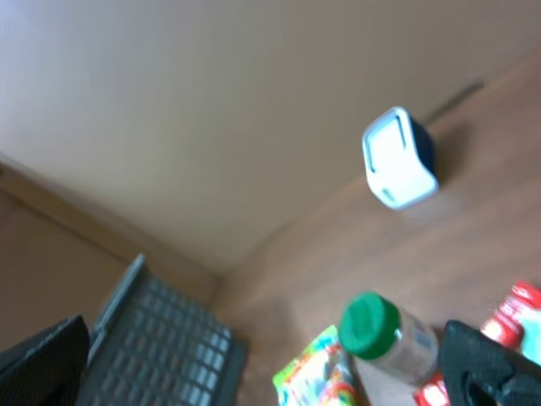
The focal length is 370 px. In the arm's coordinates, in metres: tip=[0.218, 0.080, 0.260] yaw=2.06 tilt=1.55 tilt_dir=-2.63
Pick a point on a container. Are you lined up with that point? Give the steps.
Container: at (386, 337)
Spot straight below the gripper: below the image
Error right in the image: about -0.086 m
Error up in the image: about 0.182 m
Image right, in the arm's axes = (cos(yaw), sin(yaw)) = (cos(2.06), sin(2.06)) = (-0.470, 0.883)
Image up, in the arm's axes = (-sin(yaw), cos(yaw)) = (-0.883, -0.470)
Move = error right * image right + error up * image up = -0.086 * (-0.470, 0.883) + 0.182 * (-0.883, -0.470) = (-0.120, -0.161) m
New position = tip + move = (0.218, 0.080) + (-0.120, -0.161) = (0.098, -0.081) m
Length of the move = sqrt((-0.120)^2 + (-0.161)^2) = 0.201 m
Lined up (within 0.02 m)? 0.201 >= 0.02, so no
